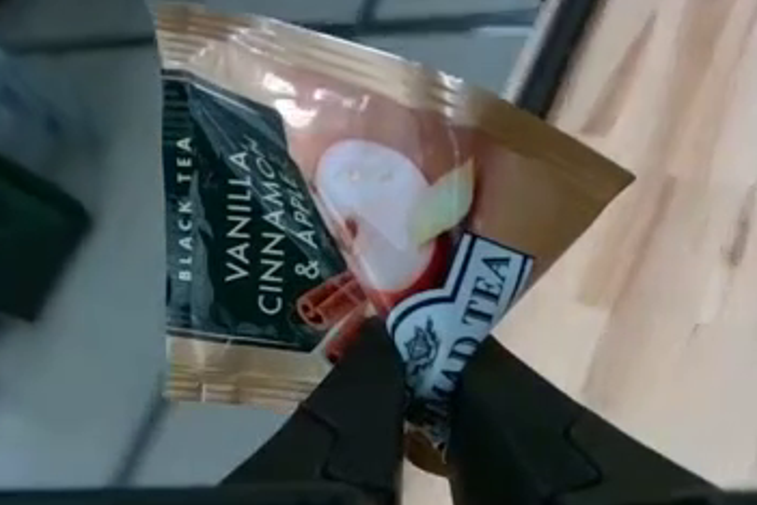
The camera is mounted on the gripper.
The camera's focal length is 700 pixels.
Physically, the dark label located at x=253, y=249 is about 3.8 cm in length.
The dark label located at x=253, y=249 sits 10.9 cm from the camera.
